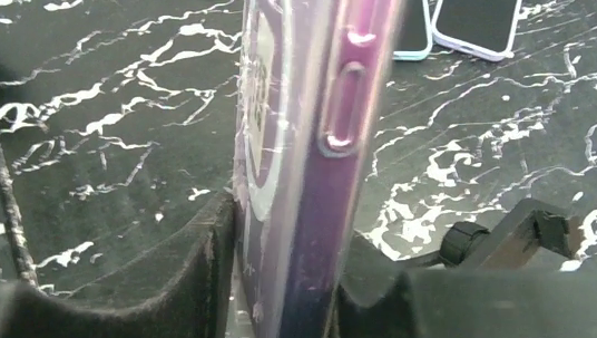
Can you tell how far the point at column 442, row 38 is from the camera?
about 44.2 cm
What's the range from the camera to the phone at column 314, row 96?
about 6.0 cm
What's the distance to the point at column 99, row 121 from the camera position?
about 40.3 cm
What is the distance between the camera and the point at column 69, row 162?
about 38.8 cm
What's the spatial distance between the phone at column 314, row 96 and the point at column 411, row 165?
about 35.5 cm
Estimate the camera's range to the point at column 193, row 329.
about 7.7 cm
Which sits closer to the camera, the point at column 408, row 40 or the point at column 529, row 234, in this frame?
the point at column 529, row 234
